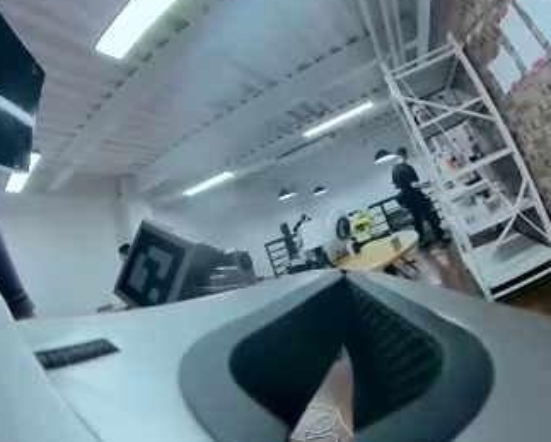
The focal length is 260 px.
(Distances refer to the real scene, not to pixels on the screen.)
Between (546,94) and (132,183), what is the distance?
5.687 m

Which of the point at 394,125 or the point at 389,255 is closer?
the point at 389,255

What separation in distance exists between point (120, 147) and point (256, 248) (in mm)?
2819

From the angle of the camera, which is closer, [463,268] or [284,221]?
[463,268]

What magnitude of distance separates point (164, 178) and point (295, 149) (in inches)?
90.81

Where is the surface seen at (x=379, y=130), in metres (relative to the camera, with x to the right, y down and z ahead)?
(1.571, -1.336, 3.529)

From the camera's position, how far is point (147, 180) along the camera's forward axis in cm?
464.1

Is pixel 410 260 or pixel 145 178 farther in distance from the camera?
pixel 145 178

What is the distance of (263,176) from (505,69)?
408.8 cm

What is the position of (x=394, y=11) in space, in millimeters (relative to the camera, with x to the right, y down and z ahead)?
(972, -1779, 1543)

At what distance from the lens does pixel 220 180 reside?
4703 millimetres

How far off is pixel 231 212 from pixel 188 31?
3.506 meters

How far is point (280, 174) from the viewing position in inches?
178.55

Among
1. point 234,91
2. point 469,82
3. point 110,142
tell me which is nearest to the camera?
point 469,82

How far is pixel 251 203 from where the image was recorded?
15.927 feet

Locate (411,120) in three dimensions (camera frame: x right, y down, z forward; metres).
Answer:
(0.906, -0.643, 1.461)

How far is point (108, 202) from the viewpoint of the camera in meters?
4.430

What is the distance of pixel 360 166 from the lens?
3.893m

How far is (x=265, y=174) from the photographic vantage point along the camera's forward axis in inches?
182.87

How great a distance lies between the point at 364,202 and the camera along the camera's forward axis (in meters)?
4.024

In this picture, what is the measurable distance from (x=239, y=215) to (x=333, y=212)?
324.5cm

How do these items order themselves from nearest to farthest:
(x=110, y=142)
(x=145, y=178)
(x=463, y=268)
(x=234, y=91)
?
(x=463, y=268)
(x=234, y=91)
(x=110, y=142)
(x=145, y=178)

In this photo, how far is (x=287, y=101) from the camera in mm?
3032
